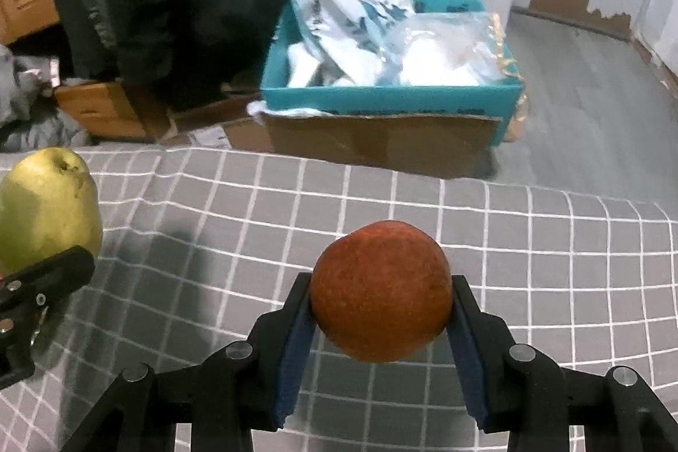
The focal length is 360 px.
- the large orange @ (381, 284) width estimate: 41 mm.
